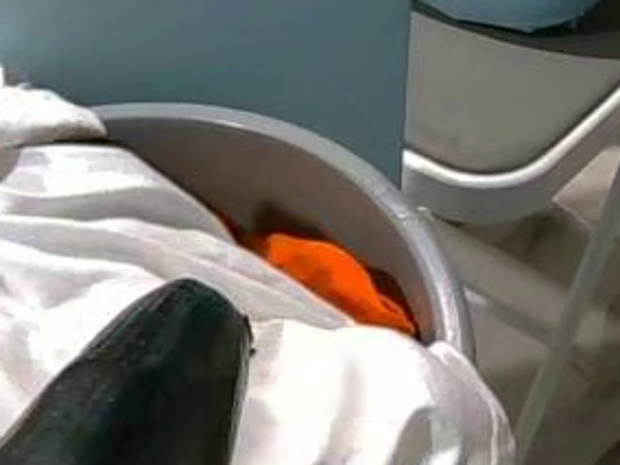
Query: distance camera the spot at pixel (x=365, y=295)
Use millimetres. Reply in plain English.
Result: The spot at pixel (x=365, y=295) appears at a camera distance of 393 mm.
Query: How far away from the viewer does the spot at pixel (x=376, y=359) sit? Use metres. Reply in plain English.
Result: The spot at pixel (x=376, y=359) has a depth from the camera of 0.291 m.
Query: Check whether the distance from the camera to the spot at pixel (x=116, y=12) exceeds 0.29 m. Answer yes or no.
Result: Yes
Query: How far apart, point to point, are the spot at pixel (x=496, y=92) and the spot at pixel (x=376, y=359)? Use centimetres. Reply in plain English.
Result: The 3D distance between the spot at pixel (x=496, y=92) and the spot at pixel (x=376, y=359) comes to 49.2 cm.
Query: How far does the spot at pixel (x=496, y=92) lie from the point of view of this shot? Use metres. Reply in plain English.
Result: From the viewpoint of this photo, the spot at pixel (x=496, y=92) is 0.737 m away.
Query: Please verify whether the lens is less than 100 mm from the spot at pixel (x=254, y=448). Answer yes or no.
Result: No
